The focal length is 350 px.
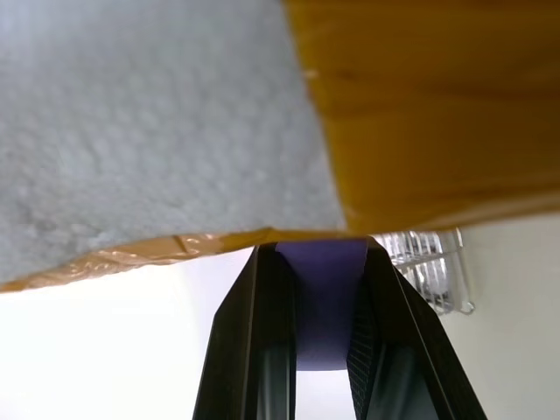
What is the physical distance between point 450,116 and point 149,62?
60mm

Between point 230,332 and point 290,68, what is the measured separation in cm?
5.1

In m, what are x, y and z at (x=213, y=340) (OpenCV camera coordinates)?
(-0.012, 0.024, 0.063)

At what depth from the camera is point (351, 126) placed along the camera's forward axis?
0.065 m

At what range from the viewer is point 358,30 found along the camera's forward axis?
61mm

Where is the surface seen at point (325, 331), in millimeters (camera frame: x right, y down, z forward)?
(10, 27, 78)

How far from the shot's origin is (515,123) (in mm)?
64

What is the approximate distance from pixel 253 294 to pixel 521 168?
5.7cm

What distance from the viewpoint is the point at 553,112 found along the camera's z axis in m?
0.055

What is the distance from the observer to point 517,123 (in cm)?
6.3

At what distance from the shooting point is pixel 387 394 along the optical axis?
0.209 ft

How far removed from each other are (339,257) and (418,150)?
2.7cm

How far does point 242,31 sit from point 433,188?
4.8cm

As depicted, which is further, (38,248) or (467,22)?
(38,248)

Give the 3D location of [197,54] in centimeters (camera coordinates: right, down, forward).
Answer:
(-1.6, -3.0, 6.6)

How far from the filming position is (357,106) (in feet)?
0.210

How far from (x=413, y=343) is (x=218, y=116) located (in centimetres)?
5.6

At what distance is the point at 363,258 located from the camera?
0.240 ft

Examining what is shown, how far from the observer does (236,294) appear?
2.71 inches
